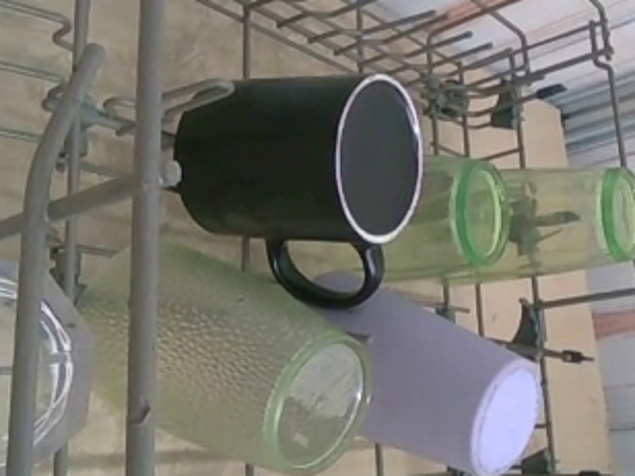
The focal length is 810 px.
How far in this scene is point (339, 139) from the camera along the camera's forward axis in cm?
34.5

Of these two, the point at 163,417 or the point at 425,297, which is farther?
the point at 425,297

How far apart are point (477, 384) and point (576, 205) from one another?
169mm

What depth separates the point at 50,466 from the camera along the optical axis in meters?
0.377

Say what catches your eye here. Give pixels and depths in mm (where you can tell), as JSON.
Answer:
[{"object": "black mug", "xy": [297, 157], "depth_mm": 357}, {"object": "tines", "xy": [73, 128]}]

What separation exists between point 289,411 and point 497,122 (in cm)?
41.3

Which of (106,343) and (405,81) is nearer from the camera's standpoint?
(106,343)

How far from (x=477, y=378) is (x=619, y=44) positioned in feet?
1.880

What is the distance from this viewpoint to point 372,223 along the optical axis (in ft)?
1.224

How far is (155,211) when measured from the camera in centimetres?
14.5

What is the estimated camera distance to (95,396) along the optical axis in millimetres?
400

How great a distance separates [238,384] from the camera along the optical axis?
300 millimetres

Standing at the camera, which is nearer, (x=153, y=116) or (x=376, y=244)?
(x=153, y=116)

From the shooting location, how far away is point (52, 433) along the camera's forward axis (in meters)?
0.238

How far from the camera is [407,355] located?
0.398 m

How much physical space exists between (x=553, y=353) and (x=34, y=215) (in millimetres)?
471

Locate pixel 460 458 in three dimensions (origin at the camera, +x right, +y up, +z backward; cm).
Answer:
(6.8, -10.4, -38.1)

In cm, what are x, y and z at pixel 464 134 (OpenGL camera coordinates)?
(12.1, 8.5, -65.0)
